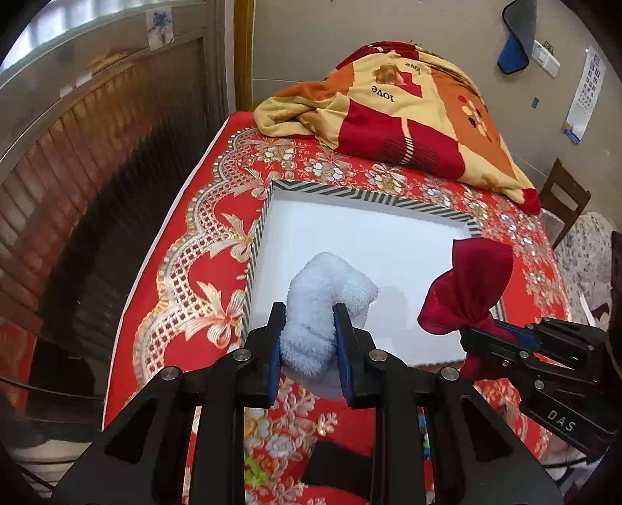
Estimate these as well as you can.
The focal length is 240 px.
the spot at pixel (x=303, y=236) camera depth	31 centimetres
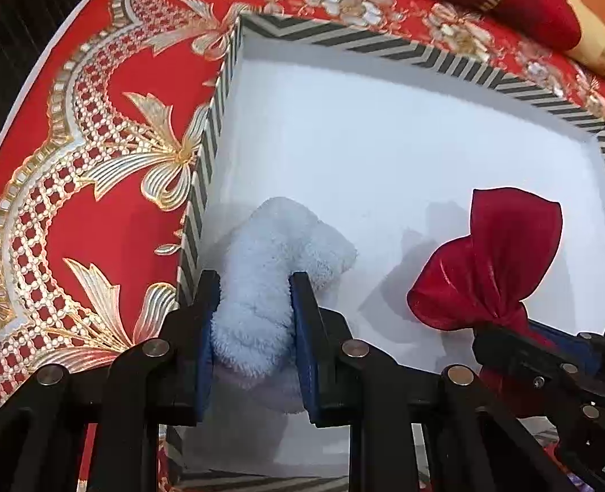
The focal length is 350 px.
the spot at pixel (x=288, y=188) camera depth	17 centimetres
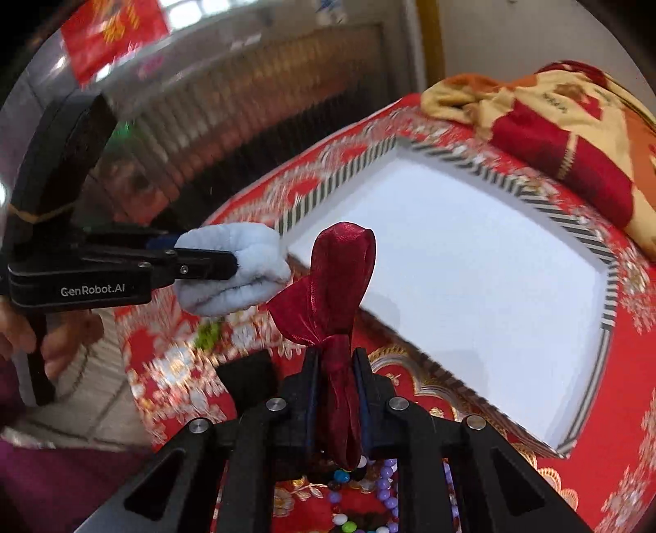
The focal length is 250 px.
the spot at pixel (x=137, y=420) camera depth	20 centimetres
